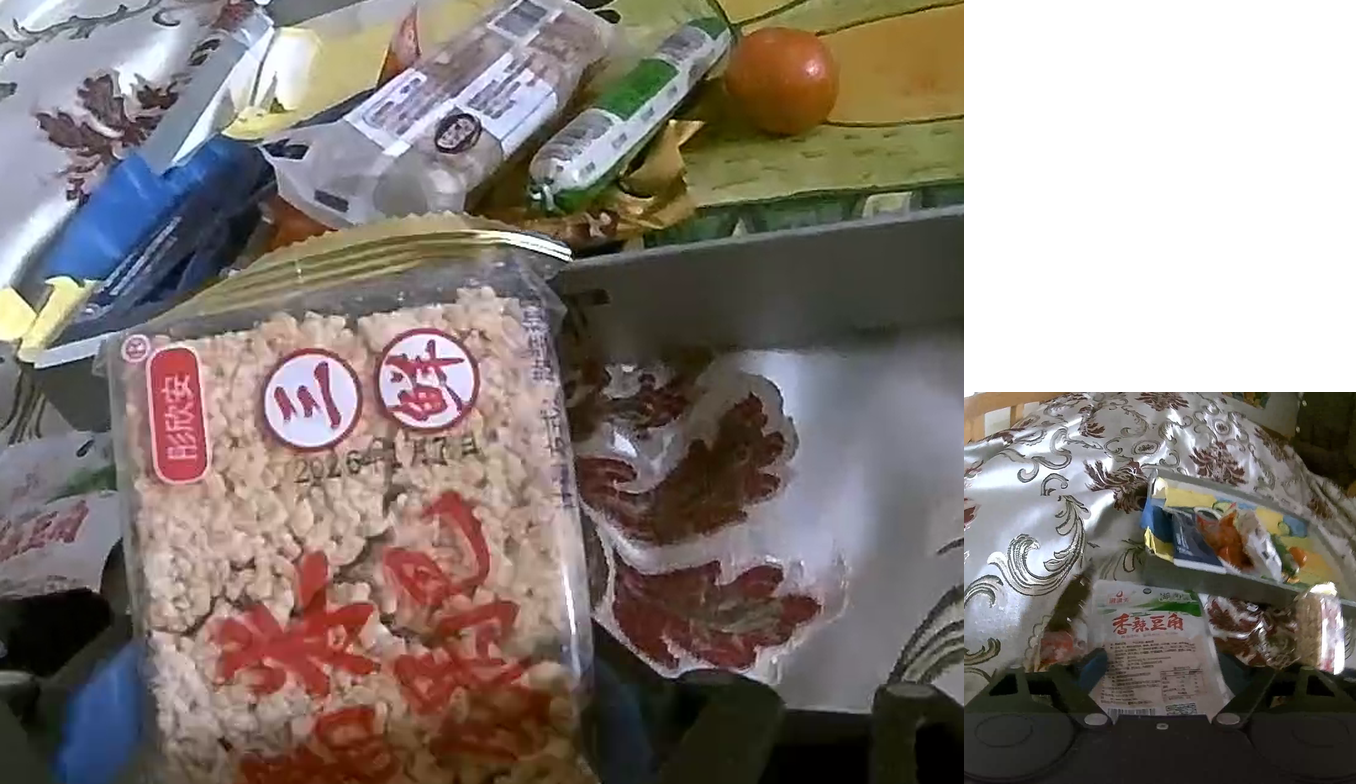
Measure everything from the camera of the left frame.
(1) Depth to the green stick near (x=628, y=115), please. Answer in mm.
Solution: Its depth is about 232 mm.
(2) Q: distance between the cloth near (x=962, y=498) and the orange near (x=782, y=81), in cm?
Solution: 13.2 cm
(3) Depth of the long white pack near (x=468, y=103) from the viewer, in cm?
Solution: Depth: 24.2 cm.
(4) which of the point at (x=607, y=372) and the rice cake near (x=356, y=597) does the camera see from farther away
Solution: The point at (x=607, y=372), by depth.
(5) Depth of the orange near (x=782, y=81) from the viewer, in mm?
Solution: 246 mm from the camera.
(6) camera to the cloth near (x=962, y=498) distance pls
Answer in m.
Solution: The cloth near (x=962, y=498) sits about 0.177 m away.
